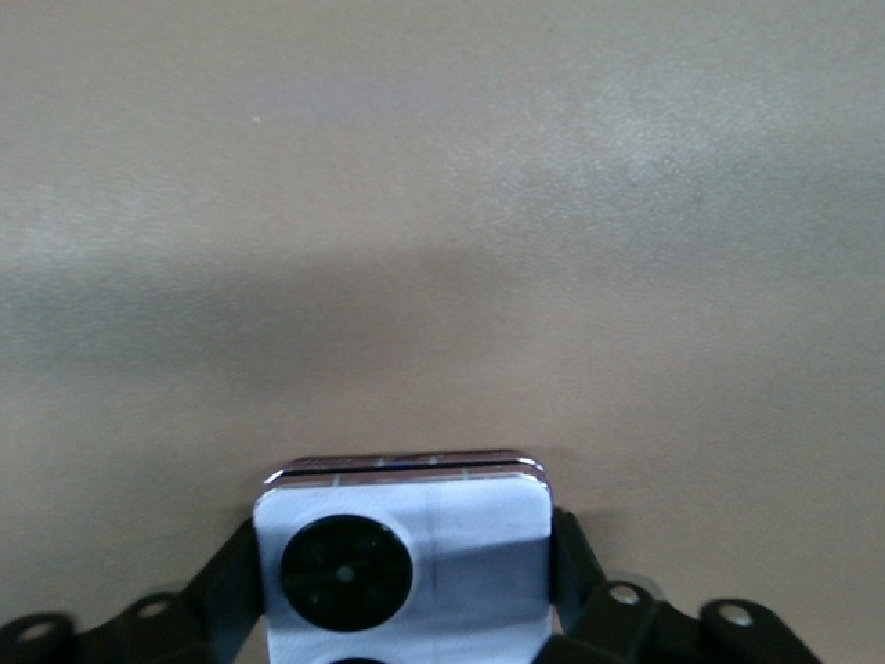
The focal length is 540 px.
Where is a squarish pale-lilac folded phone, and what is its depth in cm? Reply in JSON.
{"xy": [407, 559], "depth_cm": 12.5}
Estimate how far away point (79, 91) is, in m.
0.120
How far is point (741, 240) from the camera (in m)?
0.134
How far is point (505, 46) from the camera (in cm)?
12.3
